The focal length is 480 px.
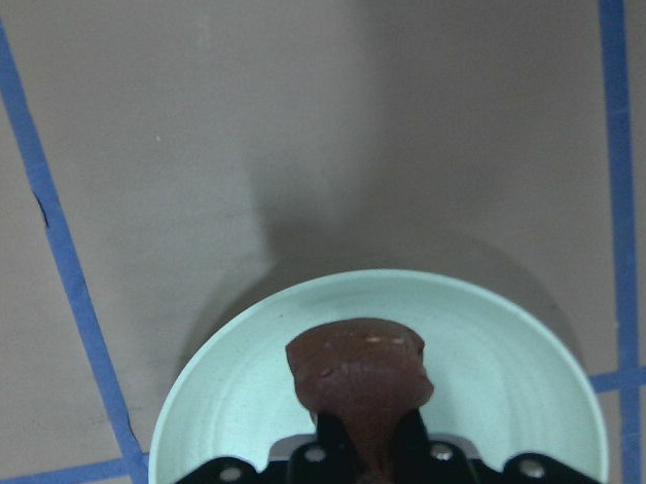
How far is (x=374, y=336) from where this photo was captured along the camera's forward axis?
0.150 metres

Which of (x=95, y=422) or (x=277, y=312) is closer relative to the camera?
(x=277, y=312)

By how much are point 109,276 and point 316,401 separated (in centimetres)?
12.2

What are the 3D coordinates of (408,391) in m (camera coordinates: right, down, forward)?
(0.025, 0.044, 0.139)

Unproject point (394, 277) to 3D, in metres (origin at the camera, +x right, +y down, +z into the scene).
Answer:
(0.028, 0.014, 0.184)

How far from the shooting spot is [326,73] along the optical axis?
19.2 centimetres

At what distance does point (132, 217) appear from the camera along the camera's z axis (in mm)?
207

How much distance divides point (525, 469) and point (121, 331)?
17.8 cm

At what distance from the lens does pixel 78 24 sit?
0.189 meters

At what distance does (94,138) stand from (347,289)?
0.402ft

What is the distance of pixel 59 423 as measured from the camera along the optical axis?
23.0cm

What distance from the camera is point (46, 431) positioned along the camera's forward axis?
231mm

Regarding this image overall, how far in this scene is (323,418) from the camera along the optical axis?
134mm

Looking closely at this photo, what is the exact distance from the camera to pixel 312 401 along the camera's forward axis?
14.2 centimetres

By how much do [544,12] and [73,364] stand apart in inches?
10.00

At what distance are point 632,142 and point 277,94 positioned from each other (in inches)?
5.88

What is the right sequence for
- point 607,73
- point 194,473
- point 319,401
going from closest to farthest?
point 194,473
point 319,401
point 607,73

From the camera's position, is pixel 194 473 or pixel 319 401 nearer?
pixel 194 473

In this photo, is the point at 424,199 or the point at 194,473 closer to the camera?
the point at 194,473

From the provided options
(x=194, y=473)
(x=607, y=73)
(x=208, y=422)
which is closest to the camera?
(x=194, y=473)

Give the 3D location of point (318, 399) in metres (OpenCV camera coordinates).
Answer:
(-0.001, 0.046, 0.140)

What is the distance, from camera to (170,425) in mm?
203
